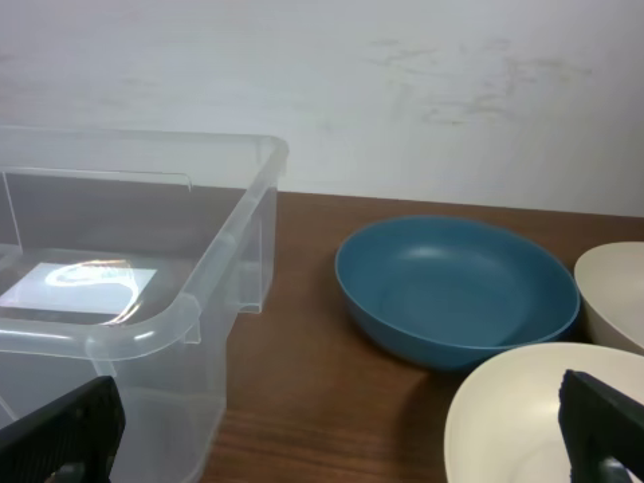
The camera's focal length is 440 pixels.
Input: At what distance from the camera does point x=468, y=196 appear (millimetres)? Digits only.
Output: 601
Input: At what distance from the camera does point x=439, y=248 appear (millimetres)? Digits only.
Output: 457
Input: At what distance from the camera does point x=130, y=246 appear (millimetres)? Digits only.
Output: 460
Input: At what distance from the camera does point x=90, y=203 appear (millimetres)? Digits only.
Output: 442
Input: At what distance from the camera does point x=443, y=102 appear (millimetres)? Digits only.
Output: 546
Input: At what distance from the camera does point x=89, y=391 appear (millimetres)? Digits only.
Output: 87
